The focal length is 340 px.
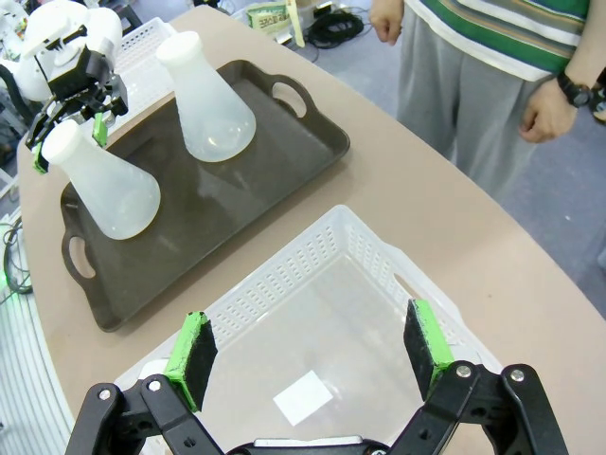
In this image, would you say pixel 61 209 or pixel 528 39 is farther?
pixel 61 209

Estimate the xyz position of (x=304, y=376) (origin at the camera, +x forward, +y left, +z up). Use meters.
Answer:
(0.330, -0.001, -0.143)

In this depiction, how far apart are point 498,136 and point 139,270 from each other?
2.176 feet

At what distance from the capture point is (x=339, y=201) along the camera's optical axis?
0.409m

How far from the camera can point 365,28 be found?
6.135 feet

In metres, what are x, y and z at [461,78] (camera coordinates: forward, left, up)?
(0.549, -0.296, 0.295)

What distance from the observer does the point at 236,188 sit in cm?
43.8

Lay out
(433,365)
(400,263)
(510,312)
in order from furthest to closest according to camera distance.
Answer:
(510,312), (400,263), (433,365)

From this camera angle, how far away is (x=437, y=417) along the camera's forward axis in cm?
7.1

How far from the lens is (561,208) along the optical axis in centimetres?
122.1

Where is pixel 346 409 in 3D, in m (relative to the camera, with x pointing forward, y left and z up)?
(0.310, -0.042, -0.172)

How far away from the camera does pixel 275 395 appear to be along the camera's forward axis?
0.326 meters

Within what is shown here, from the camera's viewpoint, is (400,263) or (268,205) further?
(268,205)

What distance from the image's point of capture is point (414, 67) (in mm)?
626

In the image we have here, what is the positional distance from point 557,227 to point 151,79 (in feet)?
5.070

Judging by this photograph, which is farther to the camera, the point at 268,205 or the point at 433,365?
the point at 268,205

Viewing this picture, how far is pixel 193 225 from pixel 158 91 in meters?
0.318

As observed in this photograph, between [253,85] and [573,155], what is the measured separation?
164.4cm

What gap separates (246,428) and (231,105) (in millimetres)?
381

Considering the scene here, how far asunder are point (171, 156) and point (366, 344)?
37.8cm

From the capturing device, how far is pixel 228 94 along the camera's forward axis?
40.0 cm

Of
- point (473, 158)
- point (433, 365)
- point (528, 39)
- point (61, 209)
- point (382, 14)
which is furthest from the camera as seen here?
point (473, 158)

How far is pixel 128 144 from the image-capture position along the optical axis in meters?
0.489
